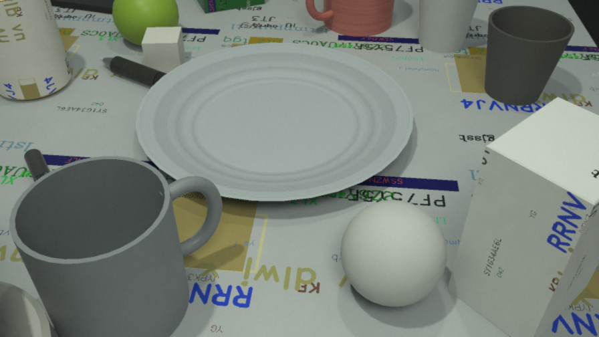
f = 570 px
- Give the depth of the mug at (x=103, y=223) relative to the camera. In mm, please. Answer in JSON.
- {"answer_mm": 387}
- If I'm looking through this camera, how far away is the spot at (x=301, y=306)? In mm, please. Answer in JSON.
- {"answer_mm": 380}
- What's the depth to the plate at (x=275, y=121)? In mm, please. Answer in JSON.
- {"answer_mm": 537}
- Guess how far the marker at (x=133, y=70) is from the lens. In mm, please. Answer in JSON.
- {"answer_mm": 585}
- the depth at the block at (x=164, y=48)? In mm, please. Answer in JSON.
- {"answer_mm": 590}
